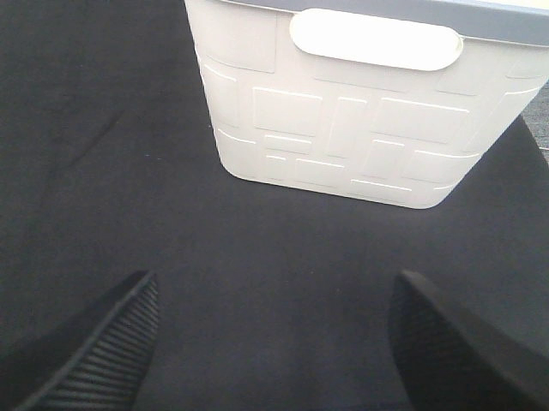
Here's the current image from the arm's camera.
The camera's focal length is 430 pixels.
- Checking: how far is the point at (161, 129) from my camera right now, in cm? Digits only.
= 42.8
- How far from the camera would you say the point at (303, 360) is, in cm? Digits only.
= 30.8
- Distance of the white basket at (343, 128) from the lens, in cm? Digits only.
= 30.4
- Tell me how far it is between the point at (232, 255) and the white basket at (343, 128). Use cm. Digits only.
= 13.7
